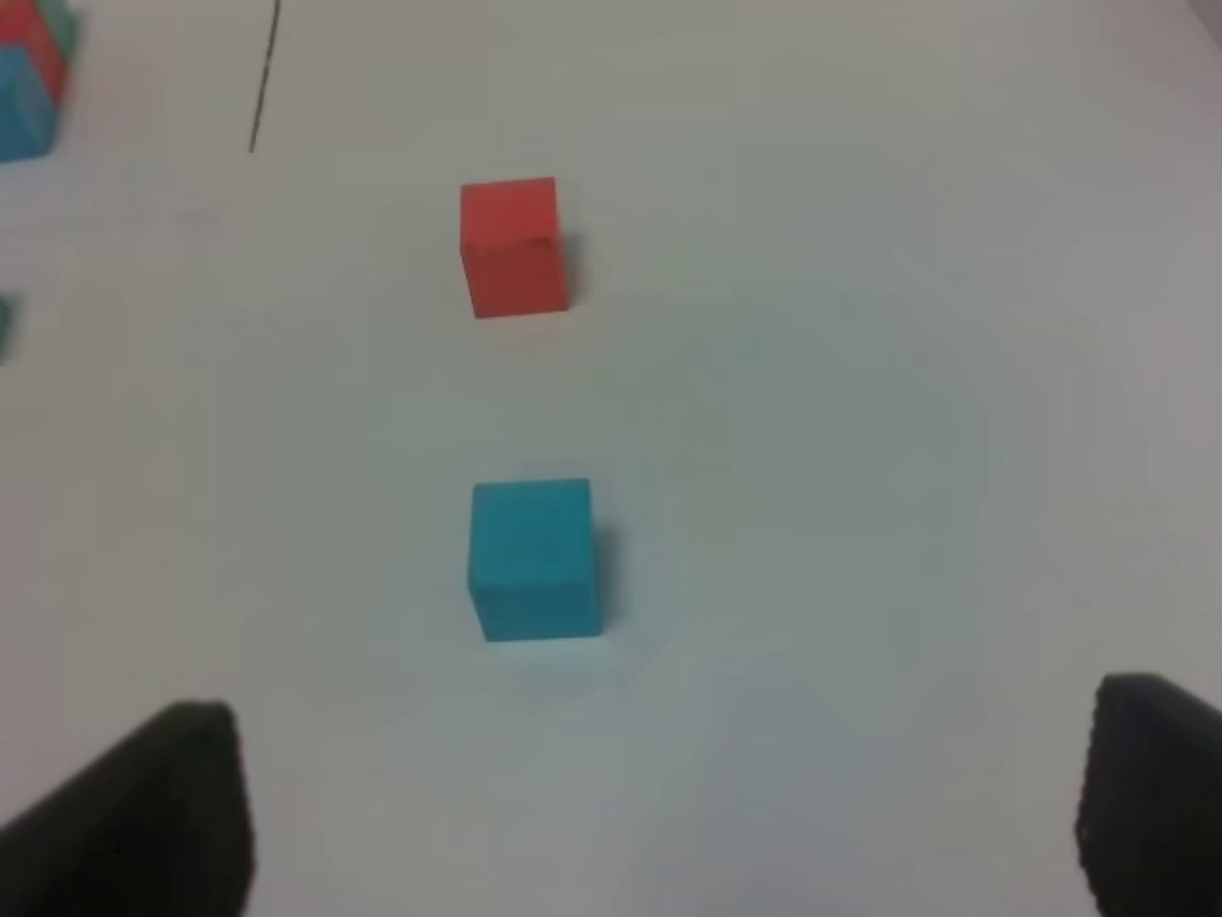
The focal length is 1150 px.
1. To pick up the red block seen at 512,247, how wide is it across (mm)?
40 mm
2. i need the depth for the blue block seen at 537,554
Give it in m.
0.367 m
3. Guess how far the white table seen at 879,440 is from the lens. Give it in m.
0.426 m
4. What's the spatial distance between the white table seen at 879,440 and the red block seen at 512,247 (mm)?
160 mm
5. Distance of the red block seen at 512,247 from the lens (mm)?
452 mm
